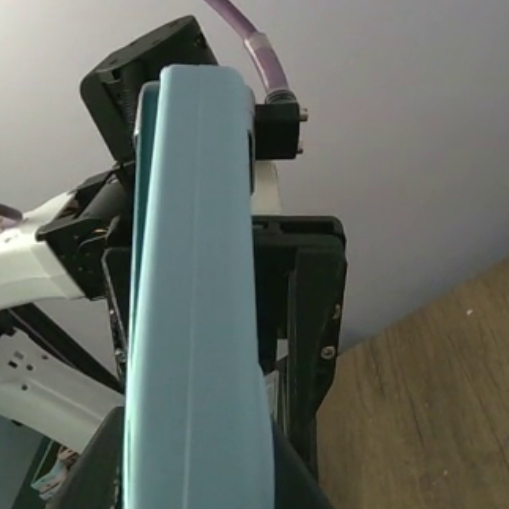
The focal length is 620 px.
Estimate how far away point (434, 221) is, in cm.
73.3
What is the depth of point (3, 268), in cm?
41.8
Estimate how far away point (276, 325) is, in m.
0.274
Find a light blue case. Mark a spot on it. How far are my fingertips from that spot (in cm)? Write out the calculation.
Where the fingertips would meet: pixel (199, 445), depth ≈ 9.5 cm
Light blue case: pixel (197, 451), depth ≈ 5.4 cm
Forward = object depth - fingertip depth = 5.4 - 9.5 = -4.1 cm
Right of the fingertips ≈ -0.1 cm
Down from the fingertips ≈ -1.4 cm
Distance = √(forward² + right² + down²) = √((-4.1)² + (-0.1)² + (-1.4)²) = 4.3 cm
